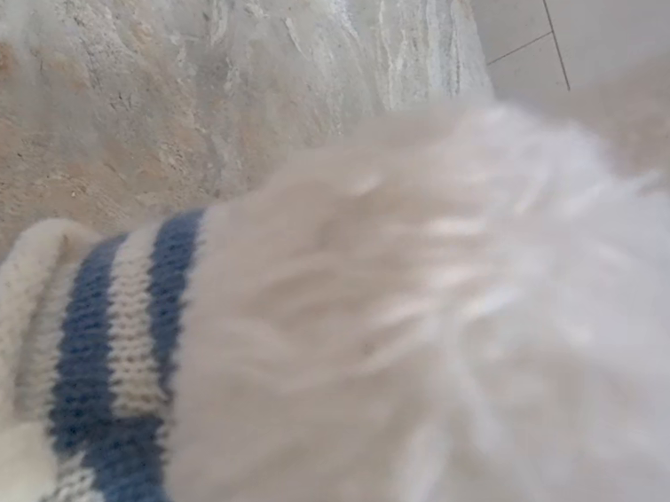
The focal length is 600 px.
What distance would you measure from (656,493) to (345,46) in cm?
40.8

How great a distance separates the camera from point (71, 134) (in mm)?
226

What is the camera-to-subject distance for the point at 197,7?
1.039 ft

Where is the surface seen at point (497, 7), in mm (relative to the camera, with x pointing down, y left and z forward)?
(-234, -152, 738)

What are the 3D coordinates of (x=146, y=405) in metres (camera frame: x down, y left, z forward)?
(0.020, 0.025, 0.076)

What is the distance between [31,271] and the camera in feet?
0.293

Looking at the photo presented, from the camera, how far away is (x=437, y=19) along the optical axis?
0.603 metres

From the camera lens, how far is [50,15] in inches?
9.15

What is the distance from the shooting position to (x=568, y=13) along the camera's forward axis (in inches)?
27.95

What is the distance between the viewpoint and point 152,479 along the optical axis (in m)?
0.074

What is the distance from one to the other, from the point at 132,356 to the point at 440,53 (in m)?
0.548

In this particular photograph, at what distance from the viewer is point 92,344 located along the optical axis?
8.0 cm

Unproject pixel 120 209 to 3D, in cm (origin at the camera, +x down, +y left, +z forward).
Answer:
(-1.6, 8.9, 23.8)

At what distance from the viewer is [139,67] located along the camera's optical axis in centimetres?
27.0
